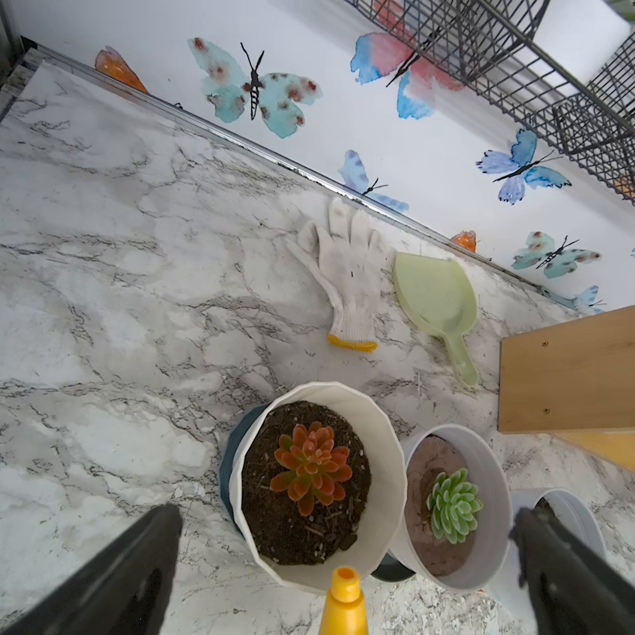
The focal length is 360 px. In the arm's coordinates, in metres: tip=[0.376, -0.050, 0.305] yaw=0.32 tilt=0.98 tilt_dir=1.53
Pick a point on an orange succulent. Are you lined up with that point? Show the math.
Orange succulent: at (311, 468)
Where the gripper would land if lowered vertically: (201, 505)
Error right in the image ≈ 0.062 m
Error up in the image ≈ 0.025 m
Image right, in the arm's axes = (cos(yaw), sin(yaw)) = (cos(0.32), sin(0.32)) = (0.949, 0.315)
Image up, in the arm's axes = (-sin(yaw), cos(yaw)) = (-0.315, 0.949)
Move = error right × image right + error up × image up = 0.062 × (0.949, 0.315) + 0.025 × (-0.315, 0.949) = (0.051, 0.043) m
Goal = tip + move = (0.376, -0.050) + (0.051, 0.043) = (0.427, -0.007) m
Distance to move = √(0.051² + 0.043²) = 0.067 m
Lined up (within 0.02 m)? 0.067 ≥ 0.02, so no
